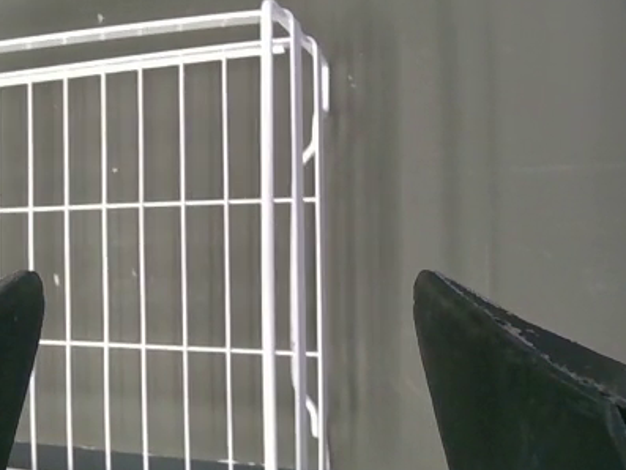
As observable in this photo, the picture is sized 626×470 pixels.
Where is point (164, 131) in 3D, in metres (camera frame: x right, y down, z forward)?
(-0.099, -0.069, 0.402)

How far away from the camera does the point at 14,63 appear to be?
1.393 ft

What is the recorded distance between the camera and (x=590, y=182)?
35.5 centimetres

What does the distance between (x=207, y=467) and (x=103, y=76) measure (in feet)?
0.89

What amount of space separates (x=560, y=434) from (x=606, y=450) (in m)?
0.01

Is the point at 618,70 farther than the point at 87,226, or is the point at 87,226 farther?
the point at 87,226

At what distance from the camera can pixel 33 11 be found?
419 mm

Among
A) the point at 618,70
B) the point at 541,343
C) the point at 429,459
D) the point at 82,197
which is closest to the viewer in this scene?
the point at 541,343

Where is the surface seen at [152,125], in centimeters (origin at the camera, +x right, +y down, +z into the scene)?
(-10.8, -7.4, 40.4)

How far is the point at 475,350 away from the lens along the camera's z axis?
0.12m

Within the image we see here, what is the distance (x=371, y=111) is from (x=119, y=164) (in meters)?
0.17

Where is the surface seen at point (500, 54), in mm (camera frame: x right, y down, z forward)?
(107, -104, 361)

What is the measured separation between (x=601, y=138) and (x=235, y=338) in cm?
24.3

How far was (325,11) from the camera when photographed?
0.38m

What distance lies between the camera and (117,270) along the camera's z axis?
413 mm

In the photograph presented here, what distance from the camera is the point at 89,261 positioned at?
1.370 ft

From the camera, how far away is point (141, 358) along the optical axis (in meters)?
0.41

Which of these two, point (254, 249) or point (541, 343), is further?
point (254, 249)

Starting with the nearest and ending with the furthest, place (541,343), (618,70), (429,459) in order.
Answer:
(541,343)
(618,70)
(429,459)

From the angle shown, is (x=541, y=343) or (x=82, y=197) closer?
(x=541, y=343)

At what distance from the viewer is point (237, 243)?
1.299 feet

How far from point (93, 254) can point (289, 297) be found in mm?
142

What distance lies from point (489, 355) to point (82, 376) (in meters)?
0.37
